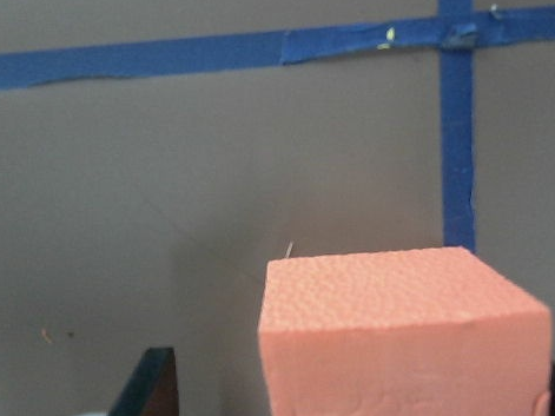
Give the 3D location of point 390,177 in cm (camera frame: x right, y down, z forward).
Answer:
(3.4, -0.9, 16.5)

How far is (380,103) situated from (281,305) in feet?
0.234

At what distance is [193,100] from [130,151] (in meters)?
0.024

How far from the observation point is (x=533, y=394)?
0.109 meters

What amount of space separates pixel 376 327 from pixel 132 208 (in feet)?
0.296

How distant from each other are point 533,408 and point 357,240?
0.072 m

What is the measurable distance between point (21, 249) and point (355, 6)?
0.123 metres

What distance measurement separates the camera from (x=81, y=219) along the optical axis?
0.556 feet

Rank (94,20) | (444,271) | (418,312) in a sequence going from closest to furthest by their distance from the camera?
(418,312) < (444,271) < (94,20)

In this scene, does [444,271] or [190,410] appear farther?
[190,410]

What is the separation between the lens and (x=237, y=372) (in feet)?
0.573

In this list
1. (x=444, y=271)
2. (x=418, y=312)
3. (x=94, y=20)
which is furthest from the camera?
(x=94, y=20)

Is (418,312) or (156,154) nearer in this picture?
(418,312)

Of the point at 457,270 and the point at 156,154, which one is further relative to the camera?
the point at 156,154

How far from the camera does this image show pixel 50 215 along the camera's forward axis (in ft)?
0.557

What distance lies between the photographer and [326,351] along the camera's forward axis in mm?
110

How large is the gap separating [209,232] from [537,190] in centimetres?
10.1

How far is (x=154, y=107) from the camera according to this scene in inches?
6.46

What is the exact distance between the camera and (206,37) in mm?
161

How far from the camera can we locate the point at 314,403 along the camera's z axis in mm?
111

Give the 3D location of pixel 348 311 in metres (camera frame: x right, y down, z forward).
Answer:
(0.015, 0.022, 0.117)

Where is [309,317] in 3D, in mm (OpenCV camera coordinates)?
(7, 23, 116)

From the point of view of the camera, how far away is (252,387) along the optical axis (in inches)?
6.90
